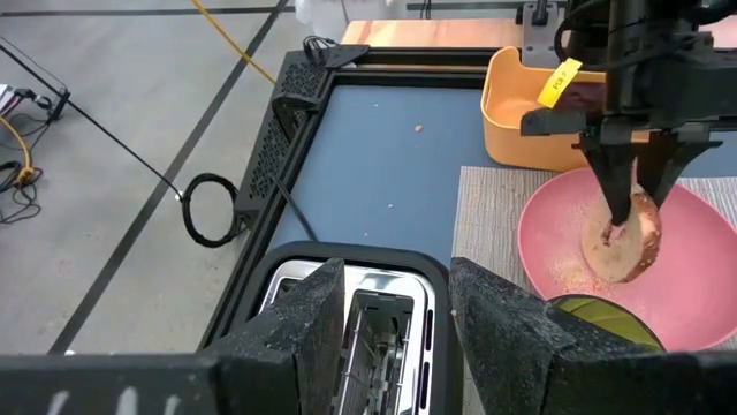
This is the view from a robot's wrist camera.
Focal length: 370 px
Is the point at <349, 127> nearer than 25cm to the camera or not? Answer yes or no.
no
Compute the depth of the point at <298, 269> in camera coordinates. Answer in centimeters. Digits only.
22.0
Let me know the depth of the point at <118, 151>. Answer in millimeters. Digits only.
1907
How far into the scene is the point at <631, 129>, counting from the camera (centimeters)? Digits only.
27.7
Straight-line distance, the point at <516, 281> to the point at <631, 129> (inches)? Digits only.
6.8
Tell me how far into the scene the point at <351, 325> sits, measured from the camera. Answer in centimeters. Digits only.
20.0
